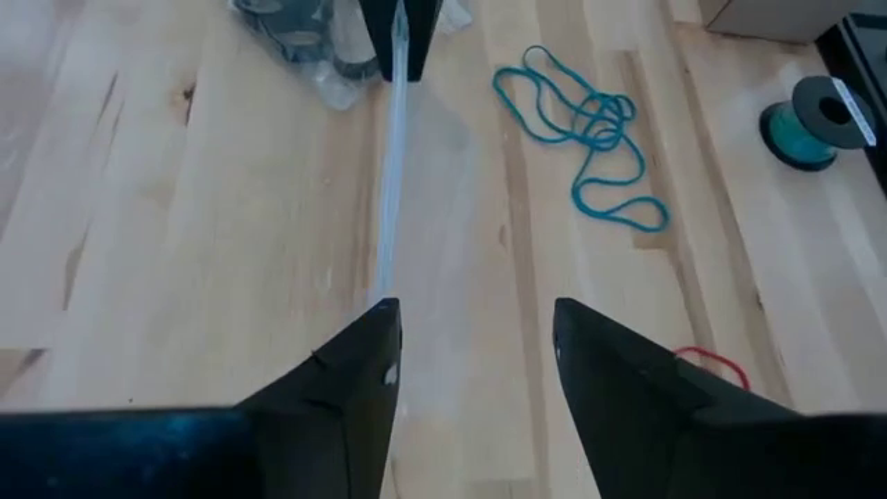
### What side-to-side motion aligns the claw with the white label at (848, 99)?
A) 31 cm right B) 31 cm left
A) 31 cm right

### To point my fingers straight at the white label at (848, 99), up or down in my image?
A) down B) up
B) up

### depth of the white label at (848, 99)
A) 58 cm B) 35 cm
B) 35 cm

